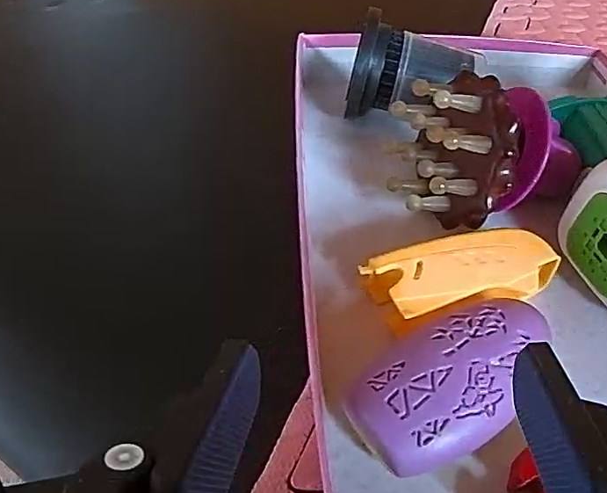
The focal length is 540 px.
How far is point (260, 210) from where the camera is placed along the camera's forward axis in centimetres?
27.8

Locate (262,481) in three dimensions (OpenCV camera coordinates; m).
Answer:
(-0.015, 0.077, 0.166)

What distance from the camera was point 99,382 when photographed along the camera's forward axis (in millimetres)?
220

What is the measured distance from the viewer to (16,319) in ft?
0.805

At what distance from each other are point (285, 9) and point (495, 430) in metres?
0.406

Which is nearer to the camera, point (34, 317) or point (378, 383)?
point (378, 383)

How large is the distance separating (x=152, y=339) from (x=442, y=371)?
133 mm

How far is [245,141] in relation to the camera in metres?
0.319

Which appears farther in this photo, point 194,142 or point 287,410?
point 194,142

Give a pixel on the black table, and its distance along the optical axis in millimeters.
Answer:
(54, 141), 337 millimeters

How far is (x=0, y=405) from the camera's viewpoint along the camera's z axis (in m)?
0.222

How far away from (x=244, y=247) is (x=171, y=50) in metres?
0.227

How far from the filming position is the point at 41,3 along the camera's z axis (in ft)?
1.673

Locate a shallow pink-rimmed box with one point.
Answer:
(335, 474)

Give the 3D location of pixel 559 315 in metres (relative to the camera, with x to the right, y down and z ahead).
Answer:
(0.099, 0.028, 0.195)

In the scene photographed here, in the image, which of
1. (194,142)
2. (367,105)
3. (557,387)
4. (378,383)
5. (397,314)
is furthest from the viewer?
(194,142)

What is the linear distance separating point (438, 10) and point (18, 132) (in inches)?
14.32

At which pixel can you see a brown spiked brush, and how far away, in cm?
(459, 148), 19.1 cm

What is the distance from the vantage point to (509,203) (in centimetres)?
20.4

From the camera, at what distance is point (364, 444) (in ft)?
0.547
